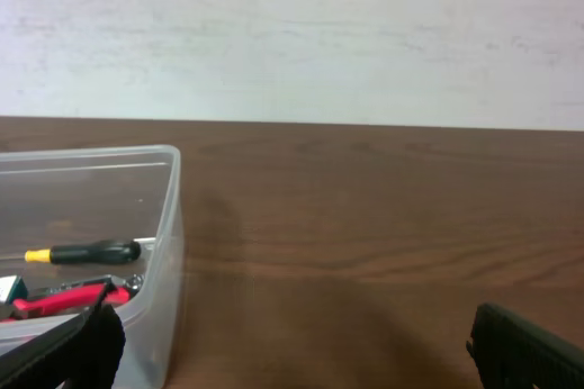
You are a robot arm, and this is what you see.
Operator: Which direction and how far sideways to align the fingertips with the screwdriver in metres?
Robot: Left: 0.168 metres
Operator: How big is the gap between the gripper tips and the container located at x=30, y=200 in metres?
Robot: 0.327 metres
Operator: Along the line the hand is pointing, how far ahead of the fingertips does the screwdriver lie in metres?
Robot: 0.205 metres
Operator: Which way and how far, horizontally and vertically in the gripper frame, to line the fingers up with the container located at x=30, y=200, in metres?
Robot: Left: 0.235 metres / down: 0.062 metres
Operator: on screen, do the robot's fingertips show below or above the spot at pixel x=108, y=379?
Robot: Above
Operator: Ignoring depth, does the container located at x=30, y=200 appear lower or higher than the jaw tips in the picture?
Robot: Higher
